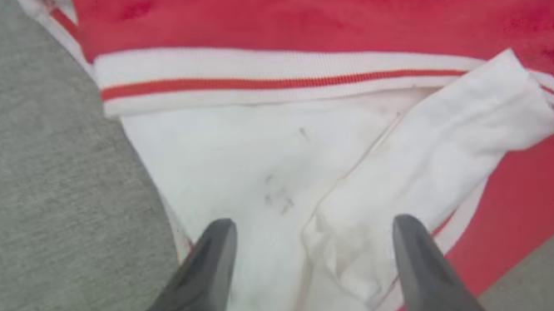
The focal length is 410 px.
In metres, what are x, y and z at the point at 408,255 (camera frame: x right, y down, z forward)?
(0.029, 0.022, 0.085)

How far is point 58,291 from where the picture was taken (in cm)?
13.2

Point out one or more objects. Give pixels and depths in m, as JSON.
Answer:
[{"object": "white sleeve", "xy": [453, 140], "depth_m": 0.148}]

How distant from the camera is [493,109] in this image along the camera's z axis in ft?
0.463

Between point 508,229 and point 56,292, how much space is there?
17.4 centimetres

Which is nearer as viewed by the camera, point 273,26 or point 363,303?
point 363,303

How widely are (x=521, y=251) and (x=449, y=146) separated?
0.066 meters

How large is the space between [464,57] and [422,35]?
21 millimetres

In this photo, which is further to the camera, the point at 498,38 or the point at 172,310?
the point at 498,38

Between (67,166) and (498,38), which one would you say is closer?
(67,166)

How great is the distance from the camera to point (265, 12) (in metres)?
0.162

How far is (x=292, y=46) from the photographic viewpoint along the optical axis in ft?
0.527

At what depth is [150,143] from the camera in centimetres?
14.1

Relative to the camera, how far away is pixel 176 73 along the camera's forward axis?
145 millimetres

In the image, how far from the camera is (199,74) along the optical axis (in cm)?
14.7

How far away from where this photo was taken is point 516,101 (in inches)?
5.41

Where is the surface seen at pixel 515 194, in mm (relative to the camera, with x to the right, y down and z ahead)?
(107, 17, 170)

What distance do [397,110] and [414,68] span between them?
0.020 meters
